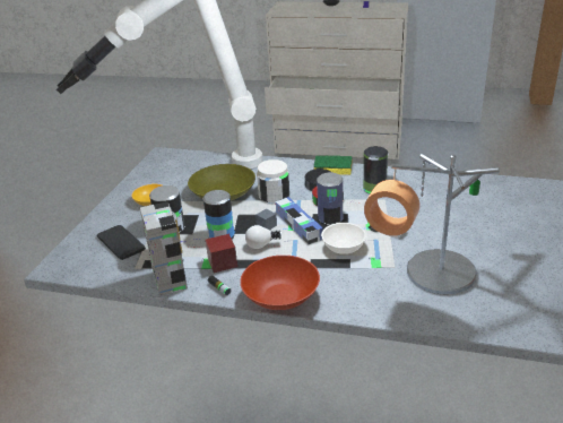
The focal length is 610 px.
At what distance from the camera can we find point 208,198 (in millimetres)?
1474

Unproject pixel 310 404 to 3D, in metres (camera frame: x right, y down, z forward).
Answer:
(0.090, 0.599, 1.894)

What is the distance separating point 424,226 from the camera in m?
1.539

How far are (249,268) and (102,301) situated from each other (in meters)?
1.209

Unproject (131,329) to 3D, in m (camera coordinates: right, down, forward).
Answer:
(-0.541, 0.427, 2.230)

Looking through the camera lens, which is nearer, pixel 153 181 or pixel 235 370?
pixel 153 181

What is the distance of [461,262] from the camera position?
1382mm

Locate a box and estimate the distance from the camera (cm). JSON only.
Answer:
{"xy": [299, 221], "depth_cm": 152.4}

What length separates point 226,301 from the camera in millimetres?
1339

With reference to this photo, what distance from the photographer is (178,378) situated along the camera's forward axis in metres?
2.019

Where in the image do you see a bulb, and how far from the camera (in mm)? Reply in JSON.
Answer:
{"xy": [260, 236], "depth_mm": 1462}

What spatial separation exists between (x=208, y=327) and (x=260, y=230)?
0.861 m

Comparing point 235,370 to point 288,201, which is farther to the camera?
point 235,370

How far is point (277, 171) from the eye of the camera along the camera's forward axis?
1.628 metres

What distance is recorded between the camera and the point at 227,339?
2.156 metres

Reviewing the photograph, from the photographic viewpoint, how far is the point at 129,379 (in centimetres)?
202.8

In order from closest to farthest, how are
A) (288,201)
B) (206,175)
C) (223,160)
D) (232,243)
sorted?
(232,243) → (288,201) → (206,175) → (223,160)

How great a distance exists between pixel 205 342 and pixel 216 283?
849mm

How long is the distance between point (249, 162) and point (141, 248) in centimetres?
46.8

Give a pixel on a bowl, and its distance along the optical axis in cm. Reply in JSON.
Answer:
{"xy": [222, 180], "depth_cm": 177.8}
